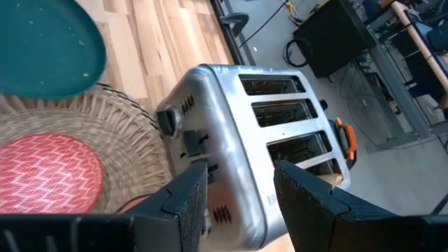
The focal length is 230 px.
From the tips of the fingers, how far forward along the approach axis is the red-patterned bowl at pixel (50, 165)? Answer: Roughly 144 millimeters
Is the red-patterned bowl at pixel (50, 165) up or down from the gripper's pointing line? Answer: Down
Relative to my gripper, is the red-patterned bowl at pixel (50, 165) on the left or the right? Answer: Left
